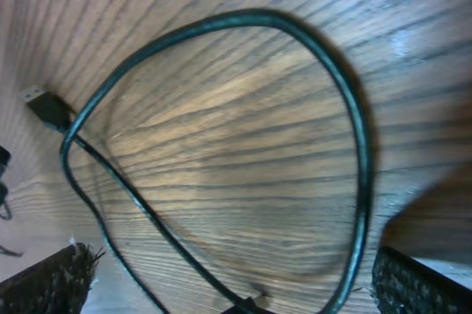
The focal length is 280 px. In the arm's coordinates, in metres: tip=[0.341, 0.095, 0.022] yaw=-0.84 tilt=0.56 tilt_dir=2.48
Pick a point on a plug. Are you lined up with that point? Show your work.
Plug: pixel (48, 105)
Where the gripper would land: (279, 204)
Offset right in the image ≈ -0.157 m
Offset up in the image ≈ 0.016 m
Image right, in the arm's axes = (cos(yaw), sin(yaw)) = (cos(-0.84), sin(-0.84)) = (0.667, -0.745)
Image up, in the arm's axes = (-sin(yaw), cos(yaw)) = (0.745, 0.667)
Move = offset right × image right + offset up × image up = -0.157 × (0.667, -0.745) + 0.016 × (0.745, 0.667) = (-0.093, 0.128) m
Goal = tip + move = (0.341, 0.095) + (-0.093, 0.128) = (0.248, 0.223) m
Distance to move = √((-0.093)² + 0.128²) = 0.158 m
Lined up (within 0.02 m)? 0.158 ≥ 0.02, so no
